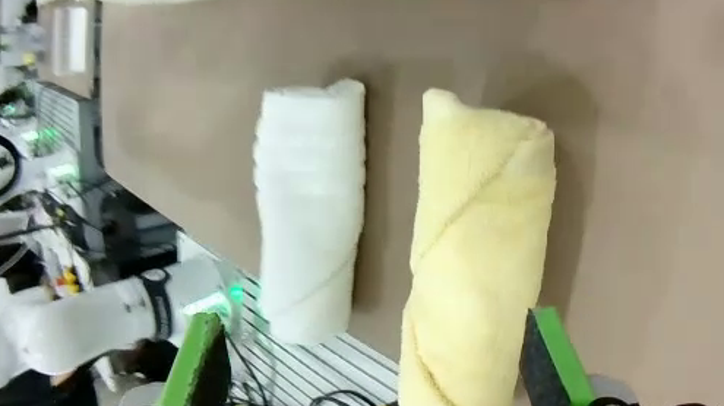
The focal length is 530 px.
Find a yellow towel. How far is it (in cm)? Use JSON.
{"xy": [486, 158], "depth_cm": 27.1}
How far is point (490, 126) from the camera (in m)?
0.273
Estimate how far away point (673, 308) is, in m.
0.272
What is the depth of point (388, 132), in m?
0.409
